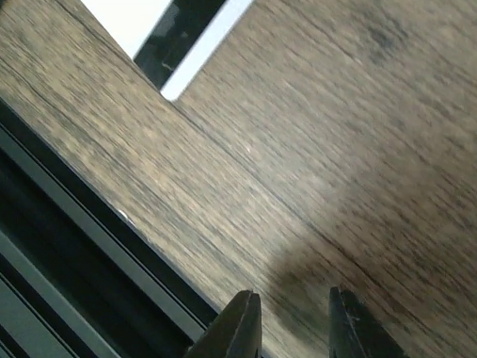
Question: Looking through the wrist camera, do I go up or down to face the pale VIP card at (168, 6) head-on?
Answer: Direction: up.

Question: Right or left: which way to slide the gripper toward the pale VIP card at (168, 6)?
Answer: The pale VIP card at (168, 6)? left.

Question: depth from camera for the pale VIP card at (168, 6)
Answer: About 96 mm.

